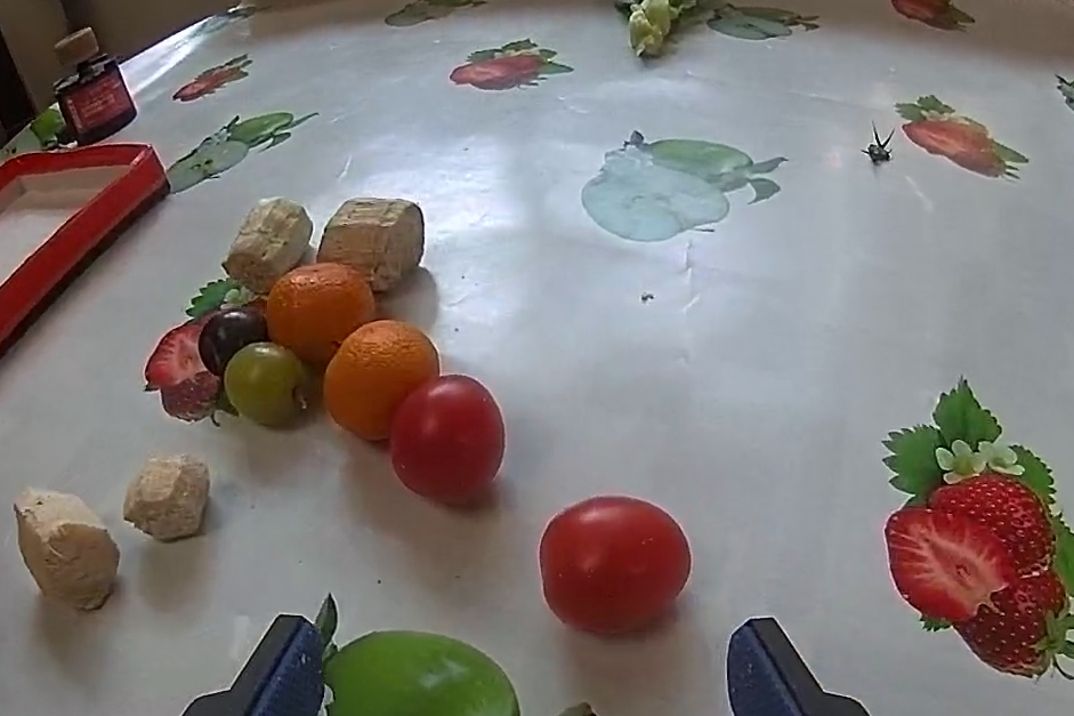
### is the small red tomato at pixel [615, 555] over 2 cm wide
yes

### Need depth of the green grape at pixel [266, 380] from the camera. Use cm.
20.7 cm

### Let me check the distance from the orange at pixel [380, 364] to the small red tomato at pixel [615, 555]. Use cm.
8.5 cm

